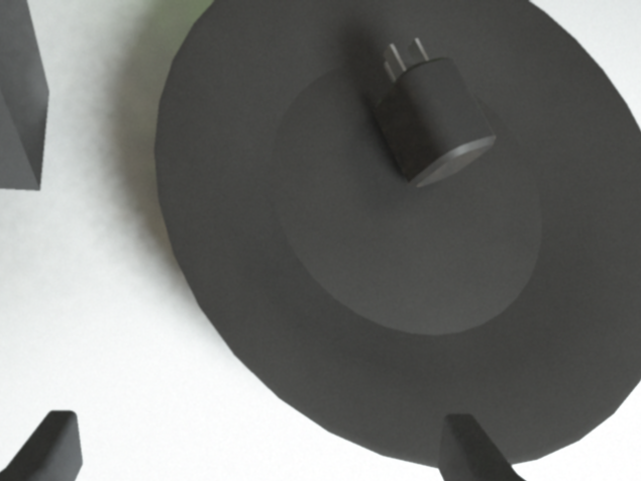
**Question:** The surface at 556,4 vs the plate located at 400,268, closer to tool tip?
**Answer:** plate located at 400,268

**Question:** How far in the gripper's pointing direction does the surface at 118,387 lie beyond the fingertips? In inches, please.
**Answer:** 2.1

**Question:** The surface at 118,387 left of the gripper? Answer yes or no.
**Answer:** Yes.

